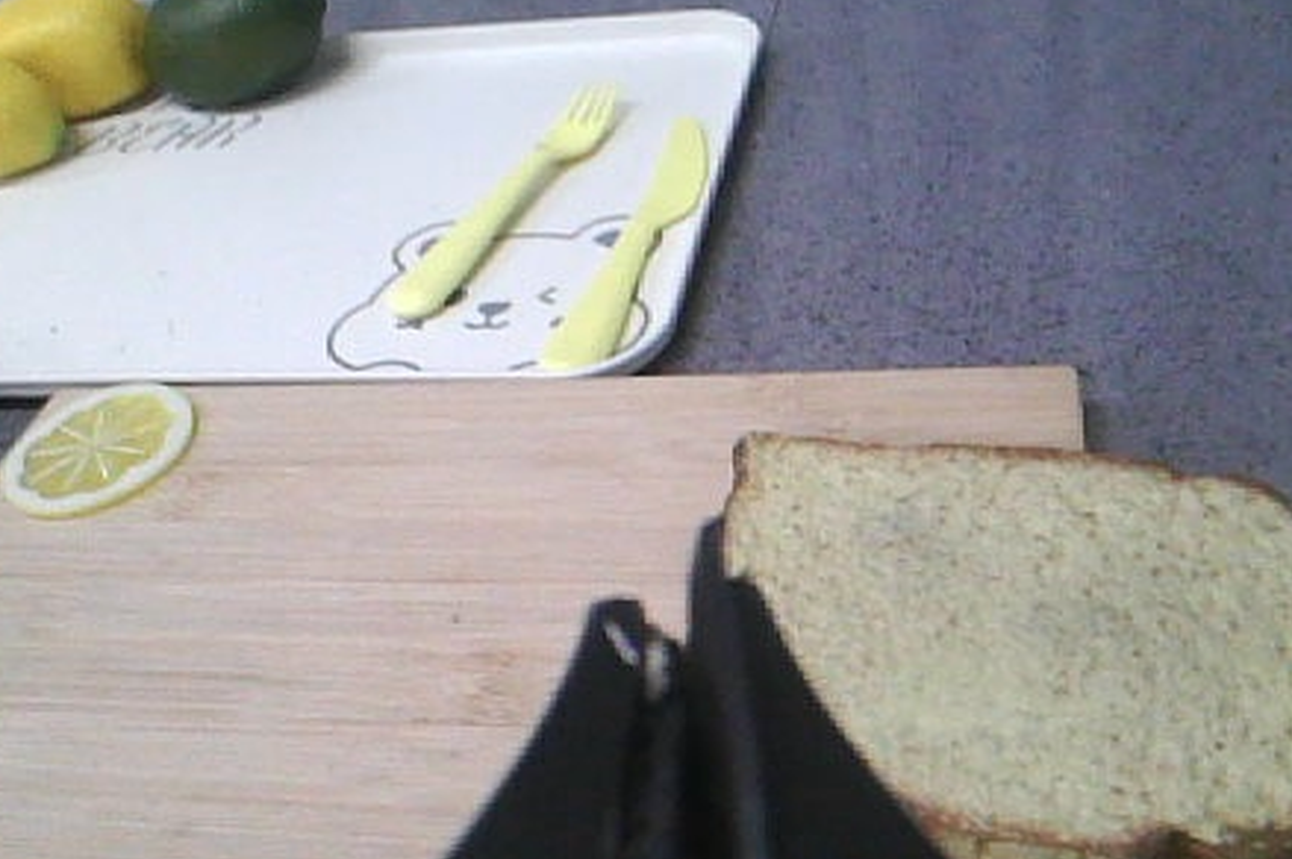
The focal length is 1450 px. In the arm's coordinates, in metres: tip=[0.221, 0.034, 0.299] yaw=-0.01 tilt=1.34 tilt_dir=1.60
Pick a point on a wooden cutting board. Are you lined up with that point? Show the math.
Wooden cutting board: pixel (154, 745)
Spot straight below the gripper: below the picture
Error right in the picture ≈ -0.161 m
Error up in the picture ≈ 0.156 m
Picture right, in the arm's axes = (cos(yaw), sin(yaw)) = (cos(-0.01), sin(-0.01)) = (1.000, -0.010)
Picture up, in the arm's axes = (-sin(yaw), cos(yaw)) = (0.010, 1.000)
Move = error right × picture right + error up × picture up = -0.161 × (1.000, -0.010) + 0.156 × (0.010, 1.000) = (-0.159, 0.158) m
Goal = tip + move = (0.221, 0.034) + (-0.159, 0.158) = (0.062, 0.192) m
Length of the move = √((-0.159)² + 0.158²) = 0.224 m
Lined up (within 0.02 m)? 0.224 ≥ 0.02, so no
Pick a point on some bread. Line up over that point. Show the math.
Bread: pixel (1096, 663)
Spot straight below the gripper: below the picture
Error right in the picture ≈ 0.062 m
Error up in the picture ≈ 0.135 m
Picture right, in the arm's axes = (cos(yaw), sin(yaw)) = (cos(-0.01), sin(-0.01)) = (1.000, -0.010)
Picture up, in the arm's axes = (-sin(yaw), cos(yaw)) = (0.010, 1.000)
Move = error right × picture right + error up × picture up = 0.062 × (1.000, -0.010) + 0.135 × (0.010, 1.000) = (0.063, 0.134) m
Goal = tip + move = (0.221, 0.034) + (0.063, 0.134) = (0.284, 0.168) m
Length of the move = √(0.063² + 0.134²) = 0.148 m
Lined up to begin with (within 0.02 m)? 0.148 ≥ 0.02, so no
